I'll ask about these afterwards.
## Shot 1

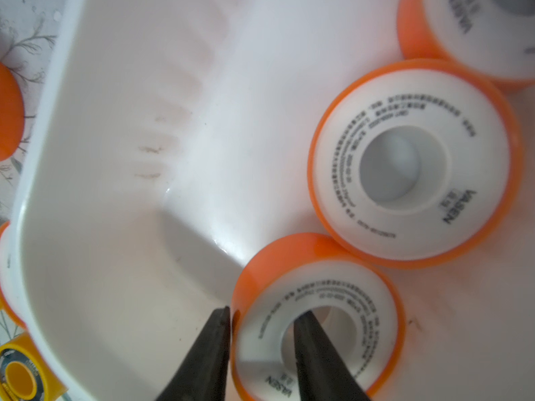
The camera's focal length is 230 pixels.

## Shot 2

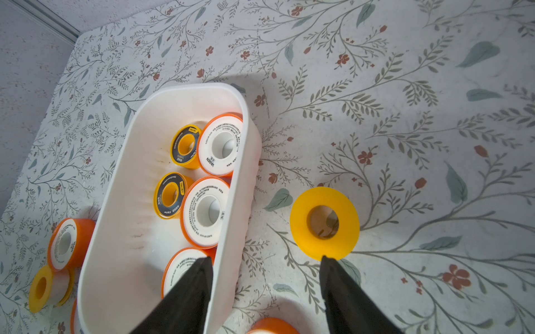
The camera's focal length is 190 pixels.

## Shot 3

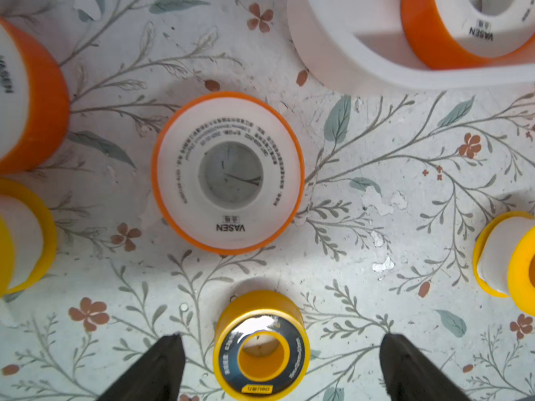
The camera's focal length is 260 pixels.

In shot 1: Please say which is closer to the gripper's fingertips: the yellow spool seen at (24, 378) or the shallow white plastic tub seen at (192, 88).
shallow white plastic tub

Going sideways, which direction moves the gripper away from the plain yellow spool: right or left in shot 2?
left

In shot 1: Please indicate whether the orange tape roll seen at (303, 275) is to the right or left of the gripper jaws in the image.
right

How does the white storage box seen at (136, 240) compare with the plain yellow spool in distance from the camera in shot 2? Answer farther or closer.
farther

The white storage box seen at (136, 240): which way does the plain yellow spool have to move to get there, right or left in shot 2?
left

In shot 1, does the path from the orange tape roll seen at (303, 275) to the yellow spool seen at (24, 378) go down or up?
down

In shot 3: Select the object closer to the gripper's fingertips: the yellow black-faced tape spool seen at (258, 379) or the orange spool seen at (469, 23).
yellow black-faced tape spool

